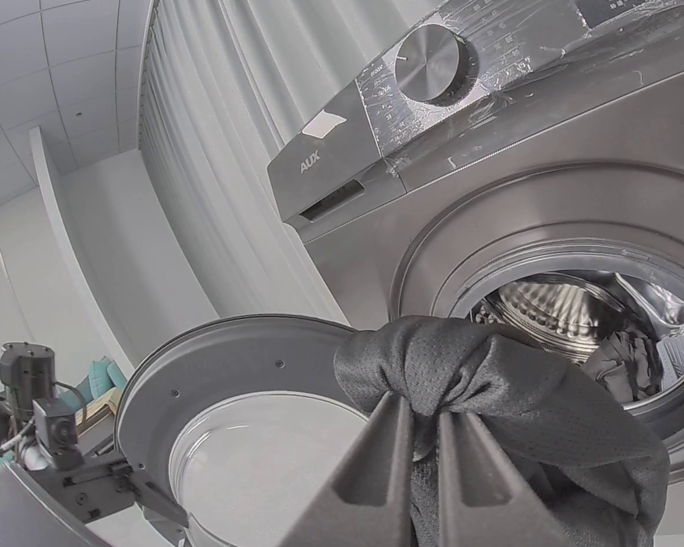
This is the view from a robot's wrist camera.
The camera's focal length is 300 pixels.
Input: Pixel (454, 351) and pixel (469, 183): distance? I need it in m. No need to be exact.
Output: 0.19 metres
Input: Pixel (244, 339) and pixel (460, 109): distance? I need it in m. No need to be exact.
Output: 0.32 metres
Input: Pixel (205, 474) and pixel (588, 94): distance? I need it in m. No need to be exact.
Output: 0.54 metres
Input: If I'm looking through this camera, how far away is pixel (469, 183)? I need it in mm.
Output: 223 millimetres
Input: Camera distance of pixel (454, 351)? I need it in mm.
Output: 75 millimetres
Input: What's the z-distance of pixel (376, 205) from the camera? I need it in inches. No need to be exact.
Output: 12 inches
